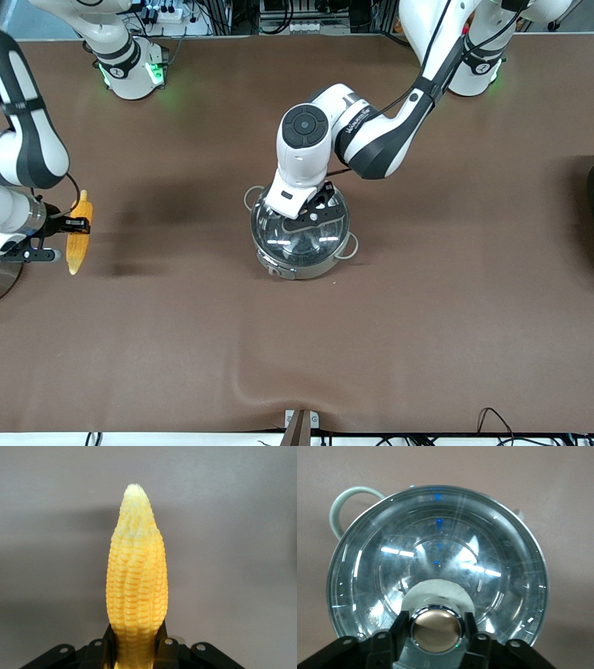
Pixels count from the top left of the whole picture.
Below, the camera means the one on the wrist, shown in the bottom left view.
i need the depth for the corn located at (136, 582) 11.3 cm
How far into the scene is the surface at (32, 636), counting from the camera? 33.0 cm
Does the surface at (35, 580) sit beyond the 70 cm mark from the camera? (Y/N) N
